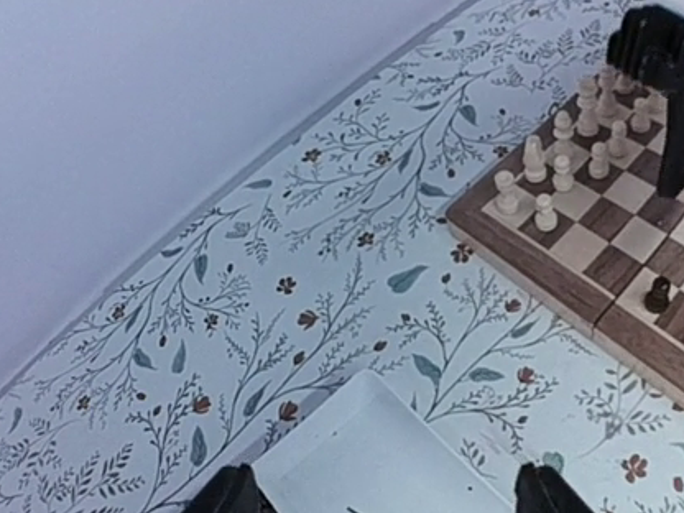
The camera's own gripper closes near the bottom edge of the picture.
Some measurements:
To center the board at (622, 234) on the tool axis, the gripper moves 16.0 cm to the right and 8.3 cm down.
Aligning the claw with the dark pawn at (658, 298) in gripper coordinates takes 16.7 cm to the right and 9.8 cm down.
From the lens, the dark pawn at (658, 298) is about 31.4 cm away.
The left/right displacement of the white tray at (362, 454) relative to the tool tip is 1.5 cm to the left.
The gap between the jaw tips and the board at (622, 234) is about 31.3 cm.
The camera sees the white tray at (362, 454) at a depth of 33.7 cm.
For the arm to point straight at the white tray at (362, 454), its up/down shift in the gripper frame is 20.0 cm down.
